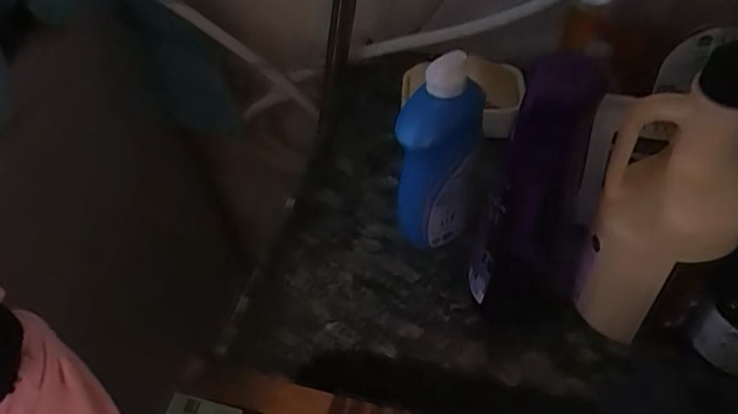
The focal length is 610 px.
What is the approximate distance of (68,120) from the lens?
0.673 meters

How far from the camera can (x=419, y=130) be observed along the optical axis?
19.03 inches

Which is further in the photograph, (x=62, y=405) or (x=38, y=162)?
(x=38, y=162)

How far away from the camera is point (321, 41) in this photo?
26.46 inches

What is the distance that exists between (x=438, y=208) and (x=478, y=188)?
0.053 metres

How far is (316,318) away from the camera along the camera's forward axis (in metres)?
0.560

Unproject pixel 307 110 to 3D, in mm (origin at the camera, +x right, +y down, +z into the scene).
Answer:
(-81, -126, 804)

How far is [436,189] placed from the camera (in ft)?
1.749

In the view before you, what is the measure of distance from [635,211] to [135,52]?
21.96 inches

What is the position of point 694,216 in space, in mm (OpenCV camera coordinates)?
(213, 6, 402)

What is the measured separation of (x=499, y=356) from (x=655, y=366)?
0.126 m

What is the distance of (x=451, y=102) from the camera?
0.472 metres

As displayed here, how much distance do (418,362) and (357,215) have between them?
0.168m

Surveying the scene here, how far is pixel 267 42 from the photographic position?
0.718m

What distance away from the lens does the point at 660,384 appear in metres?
0.492

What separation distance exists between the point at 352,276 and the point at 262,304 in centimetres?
8.9

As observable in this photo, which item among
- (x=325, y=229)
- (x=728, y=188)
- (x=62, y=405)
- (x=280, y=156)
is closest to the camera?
(x=62, y=405)

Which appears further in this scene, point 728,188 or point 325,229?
point 325,229

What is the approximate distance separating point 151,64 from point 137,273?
261 millimetres

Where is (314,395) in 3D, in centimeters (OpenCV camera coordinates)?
(-4.2, 14.7, 47.7)

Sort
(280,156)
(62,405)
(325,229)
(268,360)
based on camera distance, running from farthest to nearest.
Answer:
(280,156), (325,229), (268,360), (62,405)

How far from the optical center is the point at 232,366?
502 mm

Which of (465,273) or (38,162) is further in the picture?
(38,162)
